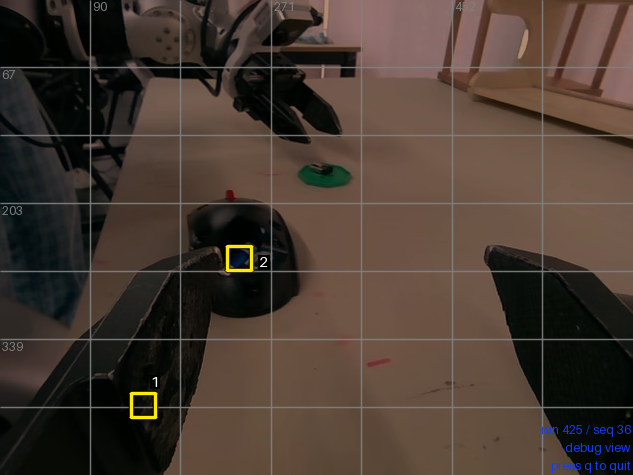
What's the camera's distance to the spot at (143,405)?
6.1 cm
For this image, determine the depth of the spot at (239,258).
20.7 cm
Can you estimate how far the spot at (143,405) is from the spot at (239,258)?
14.7 cm
